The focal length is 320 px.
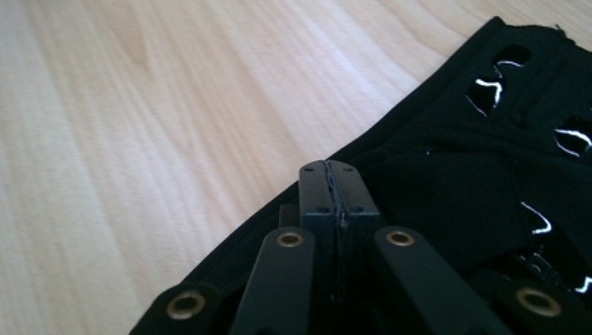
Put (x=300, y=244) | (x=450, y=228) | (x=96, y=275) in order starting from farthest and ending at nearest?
(x=96, y=275), (x=450, y=228), (x=300, y=244)

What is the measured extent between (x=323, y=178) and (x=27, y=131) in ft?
0.435

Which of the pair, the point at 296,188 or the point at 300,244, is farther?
the point at 296,188

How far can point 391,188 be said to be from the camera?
97 millimetres

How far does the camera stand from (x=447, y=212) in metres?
0.092

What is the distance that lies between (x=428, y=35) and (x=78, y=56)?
15.9 cm

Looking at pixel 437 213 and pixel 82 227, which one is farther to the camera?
pixel 82 227

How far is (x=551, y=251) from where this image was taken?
0.087m

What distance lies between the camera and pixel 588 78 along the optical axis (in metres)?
0.105

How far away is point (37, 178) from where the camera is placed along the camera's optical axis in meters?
0.128

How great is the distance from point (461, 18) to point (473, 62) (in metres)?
0.037

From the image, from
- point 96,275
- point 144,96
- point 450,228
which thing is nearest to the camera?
point 450,228

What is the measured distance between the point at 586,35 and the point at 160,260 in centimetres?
19.0

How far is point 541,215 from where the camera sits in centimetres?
9.1

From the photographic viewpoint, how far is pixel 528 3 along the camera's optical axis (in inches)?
5.46

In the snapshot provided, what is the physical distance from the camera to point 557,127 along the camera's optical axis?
99 millimetres

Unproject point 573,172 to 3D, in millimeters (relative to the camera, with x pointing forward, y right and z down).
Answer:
(93, 82, 2)

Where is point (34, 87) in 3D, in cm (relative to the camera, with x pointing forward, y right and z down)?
(14.4, -11.8, -3.6)

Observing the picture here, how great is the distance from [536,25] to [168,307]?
0.548ft

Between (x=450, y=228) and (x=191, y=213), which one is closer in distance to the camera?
(x=450, y=228)

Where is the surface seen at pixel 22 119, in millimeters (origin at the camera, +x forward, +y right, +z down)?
(138, -118, -21)

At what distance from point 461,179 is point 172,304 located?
0.276 ft

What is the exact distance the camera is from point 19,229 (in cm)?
12.1
